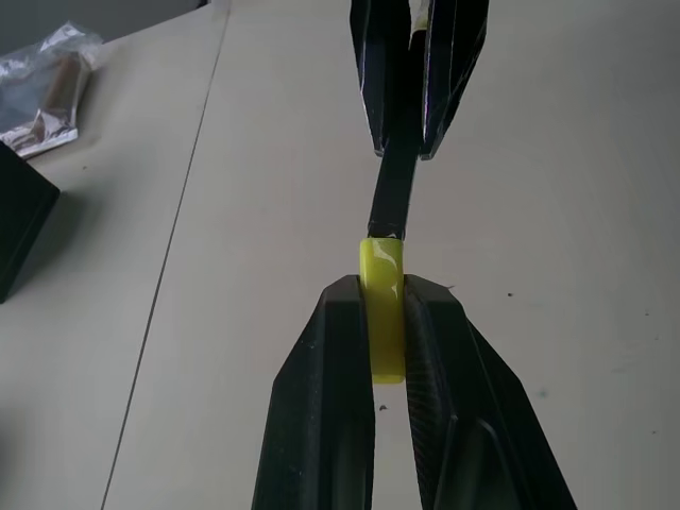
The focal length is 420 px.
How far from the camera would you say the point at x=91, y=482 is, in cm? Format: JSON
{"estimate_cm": 20.0}

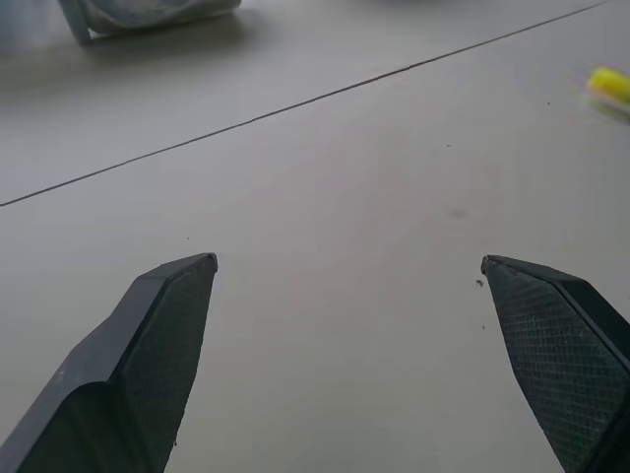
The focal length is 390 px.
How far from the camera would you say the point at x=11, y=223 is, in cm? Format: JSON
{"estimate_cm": 16.9}

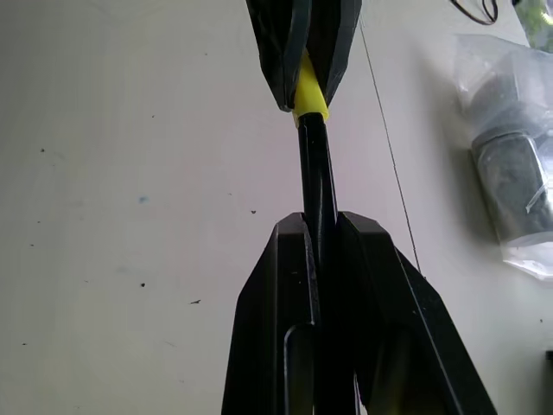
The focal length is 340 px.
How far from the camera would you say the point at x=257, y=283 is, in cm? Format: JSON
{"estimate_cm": 6.9}

